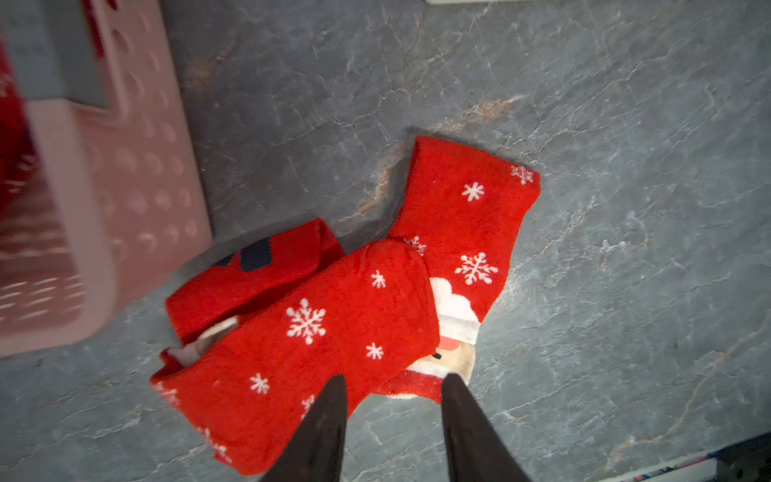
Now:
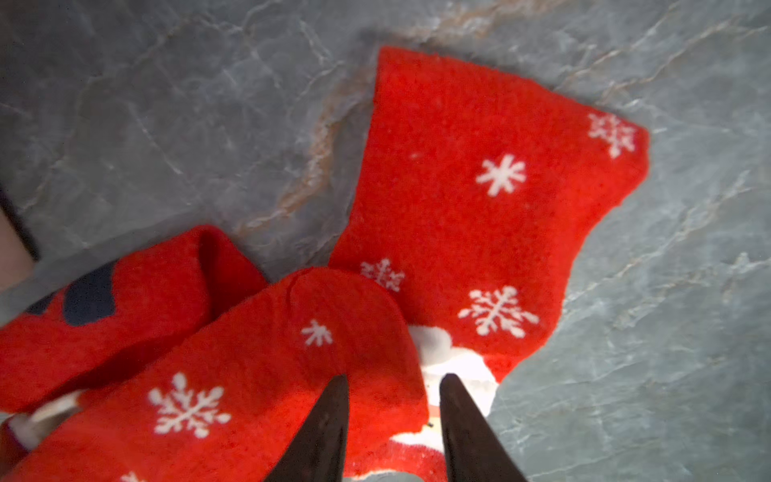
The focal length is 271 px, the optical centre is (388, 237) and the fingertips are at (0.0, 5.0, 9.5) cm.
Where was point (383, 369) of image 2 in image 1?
[415, 303]
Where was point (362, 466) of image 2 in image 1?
[395, 388]
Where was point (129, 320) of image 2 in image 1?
[276, 269]
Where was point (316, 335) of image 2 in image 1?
[378, 280]
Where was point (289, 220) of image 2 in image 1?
[361, 218]
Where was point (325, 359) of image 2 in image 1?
[382, 295]
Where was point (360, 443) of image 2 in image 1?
[398, 358]
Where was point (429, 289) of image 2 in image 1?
[439, 254]
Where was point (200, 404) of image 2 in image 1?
[313, 318]
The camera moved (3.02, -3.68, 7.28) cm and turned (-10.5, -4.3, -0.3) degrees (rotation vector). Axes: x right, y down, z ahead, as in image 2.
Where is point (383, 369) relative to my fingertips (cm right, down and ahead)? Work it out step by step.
Same point in image 1: (415, 303)
Lens distortion: small
Without the rotation = (415, 303) rotated by (10.5, 4.3, 0.3) degrees = (435, 253)
Shift in y = 253 − 369 = -116 px
Pixels from centre = 253 − 237 = 16 px
Depth = (focal length × move down − pixels from centre × move ahead) ÷ shift = (271 × (-3.68) − 16 × 7.28) ÷ (-116) = (-997.28 − 116.48) ÷ (-116) = -1113.76 ÷ (-116) = 9.6 cm
Right of the camera ≈ -0.2 cm
Down from the camera ≈ 4.4 cm
Offset = (right, down, depth) − fingertips = (-0.2, 4.4, 9.6) − (0.0, 5.0, 9.5) = (-0.2, -0.6, 0.1) cm
If I closed now, would that point be between the fingertips? yes
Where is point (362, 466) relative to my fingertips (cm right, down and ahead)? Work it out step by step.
Same point in image 1: (395, 388)
Lens distortion: small
Without the rotation = (395, 388) rotated by (10.5, 4.3, 0.3) degrees = (414, 329)
Shift in y = 329 − 466 = -137 px
Pixels from centre = 329 − 237 = 92 px
Depth = (focal length × move down − pixels from centre × move ahead) ÷ shift = (271 × (-3.68) − 92 × 7.28) ÷ (-137) = (-997.28 − 669.76) ÷ (-137) = -1667.04 ÷ (-137) = 12.2 cm
Right of the camera ≈ -1.2 cm
Down from the camera ≈ 9.7 cm
Offset = (right, down, depth) − fingertips = (-1.2, 9.7, 12.2) − (0.0, 5.0, 9.5) = (-1.2, 4.7, 2.7) cm
If I closed now, would that point be between the fingertips? no
